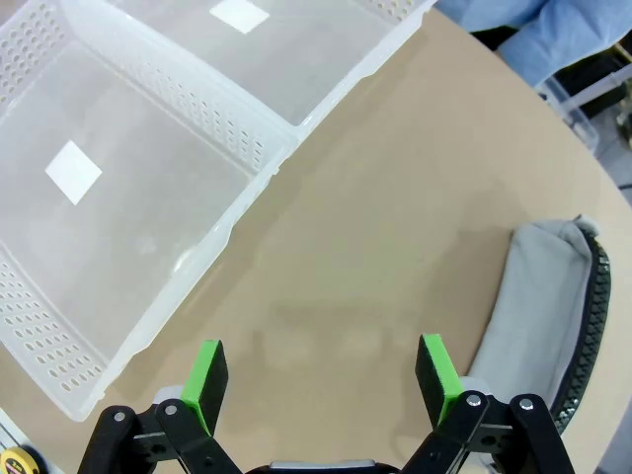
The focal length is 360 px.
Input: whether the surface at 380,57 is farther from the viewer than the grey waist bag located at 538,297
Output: No.
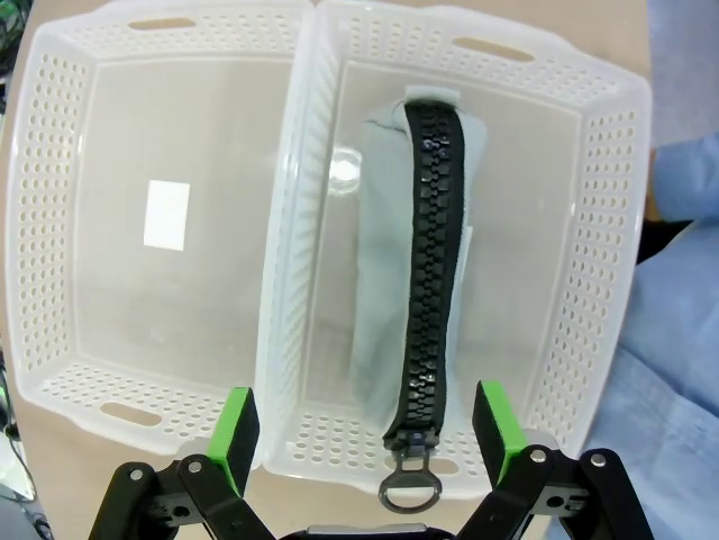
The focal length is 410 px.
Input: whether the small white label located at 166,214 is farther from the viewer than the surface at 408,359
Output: Yes.
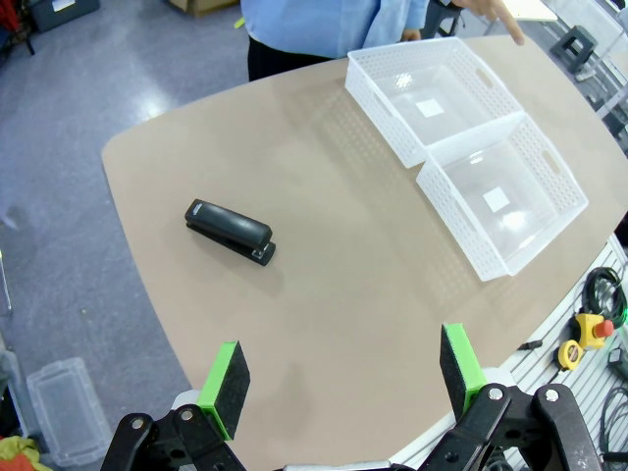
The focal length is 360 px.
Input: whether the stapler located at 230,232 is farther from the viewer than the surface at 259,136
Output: No.
